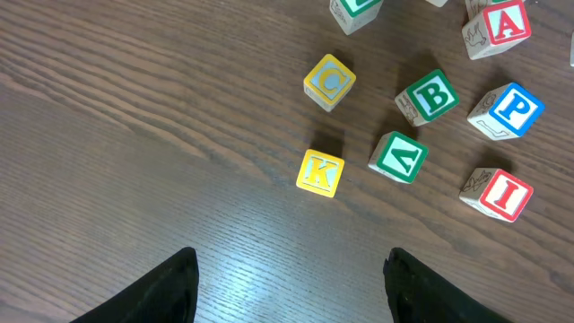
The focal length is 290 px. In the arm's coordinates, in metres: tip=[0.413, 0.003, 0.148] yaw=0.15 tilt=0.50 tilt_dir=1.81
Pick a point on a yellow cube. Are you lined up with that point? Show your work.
Yellow cube: at (321, 167)
Spot straight below the gripper: (296, 208)
Offset right in the image ≈ 0.019 m
Offset up in the image ≈ 0.034 m
Image right, in the arm's axes = (cos(yaw), sin(yaw)) = (cos(0.15), sin(0.15)) = (0.989, 0.149)
Image up, in the arm's axes = (-sin(yaw), cos(yaw)) = (-0.149, 0.989)
Move = offset right × image right + offset up × image up = 0.019 × (0.989, 0.149) + 0.034 × (-0.149, 0.989) = (0.014, 0.036) m
New position = tip + move = (0.413, 0.003) + (0.014, 0.036) = (0.427, 0.039) m
Length of the move = √(0.014² + 0.036²) = 0.039 m
Lined up (within 0.02 m)? 0.039 ≥ 0.02, so no
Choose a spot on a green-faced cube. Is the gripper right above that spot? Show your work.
Green-faced cube: at (429, 98)
Spot straight below the gripper: (296, 208)
Offset right in the image ≈ 0.098 m
Offset up in the image ≈ 0.087 m
Image right, in the arm's axes = (cos(yaw), sin(yaw)) = (cos(0.15), sin(0.15)) = (0.989, 0.149)
Image up, in the arm's axes = (-sin(yaw), cos(yaw)) = (-0.149, 0.989)
Move = offset right × image right + offset up × image up = 0.098 × (0.989, 0.149) + 0.087 × (-0.149, 0.989) = (0.084, 0.101) m
New position = tip + move = (0.413, 0.003) + (0.084, 0.101) = (0.497, 0.104) m
Length of the move = √(0.084² + 0.101²) = 0.131 m
Lined up (within 0.02 m)? 0.131 ≥ 0.02, so no
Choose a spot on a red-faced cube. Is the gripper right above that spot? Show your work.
Red-faced cube: at (495, 192)
Spot straight below the gripper: (296, 208)
Offset right in the image ≈ 0.146 m
Offset up in the image ≈ 0.018 m
Image right, in the arm's axes = (cos(yaw), sin(yaw)) = (cos(0.15), sin(0.15)) = (0.989, 0.149)
Image up, in the arm's axes = (-sin(yaw), cos(yaw)) = (-0.149, 0.989)
Move = offset right × image right + offset up × image up = 0.146 × (0.989, 0.149) + 0.018 × (-0.149, 0.989) = (0.142, 0.040) m
New position = tip + move = (0.413, 0.003) + (0.142, 0.040) = (0.555, 0.043) m
Length of the move = √(0.142² + 0.040²) = 0.148 m
Lined up (within 0.02 m)? 0.148 ≥ 0.02, so no
